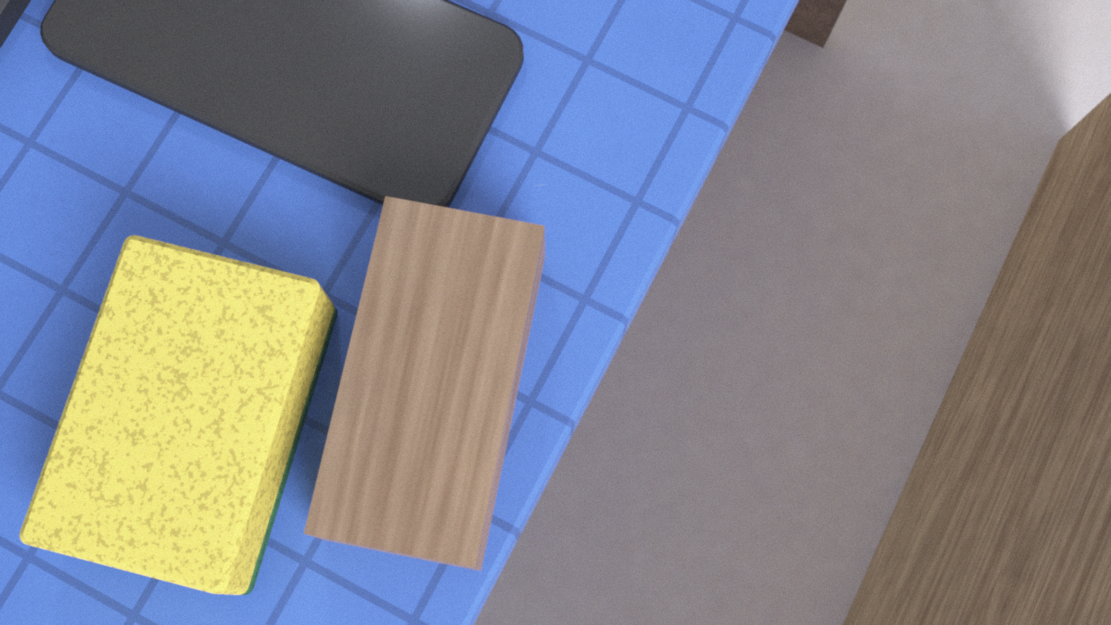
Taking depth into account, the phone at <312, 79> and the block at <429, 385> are 12.3 centimetres apart.
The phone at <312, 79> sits 40.2 centimetres from the camera.
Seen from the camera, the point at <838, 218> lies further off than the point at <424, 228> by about 99.7 centimetres.
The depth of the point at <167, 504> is 34.0 centimetres.
